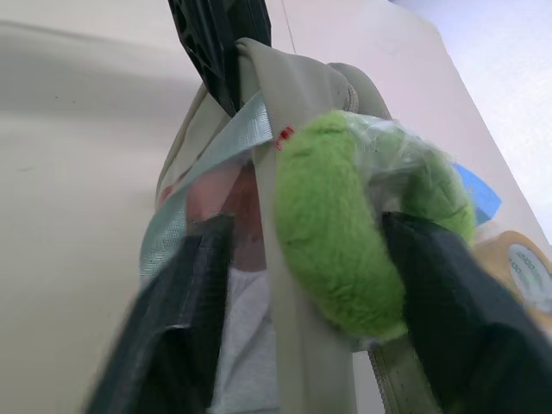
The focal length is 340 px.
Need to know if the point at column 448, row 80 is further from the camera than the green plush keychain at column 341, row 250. yes
